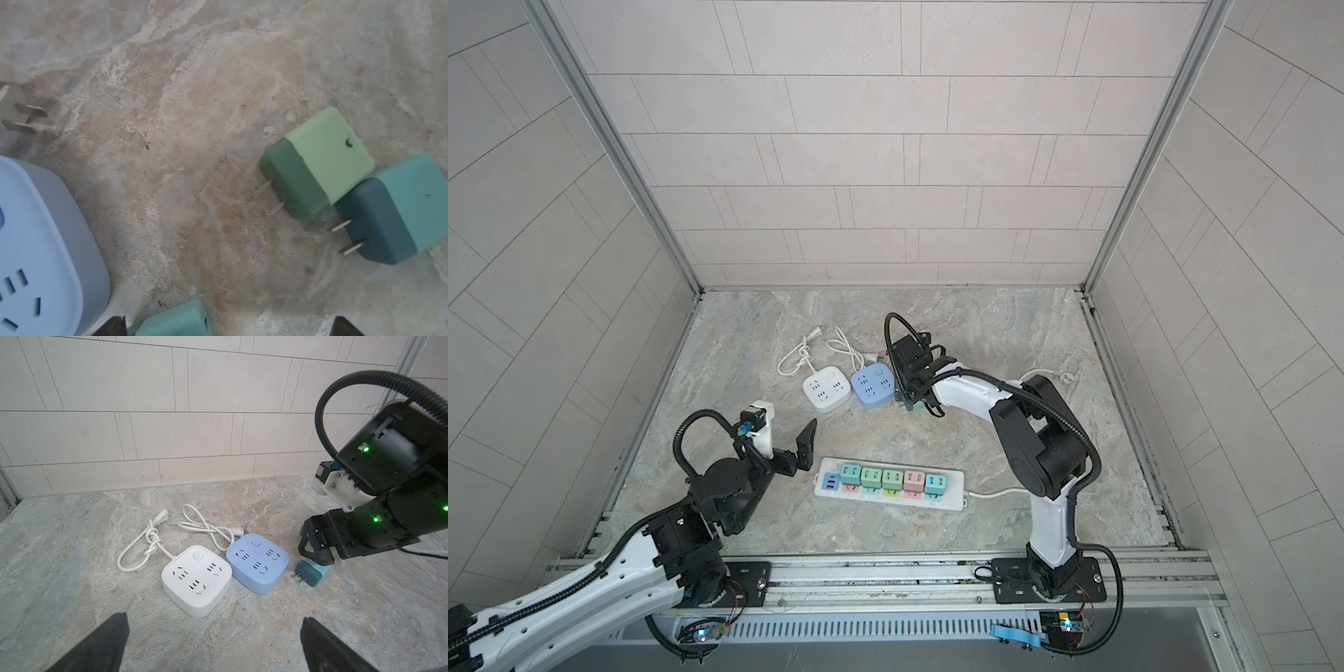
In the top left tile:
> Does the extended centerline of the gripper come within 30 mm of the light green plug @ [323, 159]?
No
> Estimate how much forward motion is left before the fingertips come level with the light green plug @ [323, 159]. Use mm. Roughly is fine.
Around 48 mm
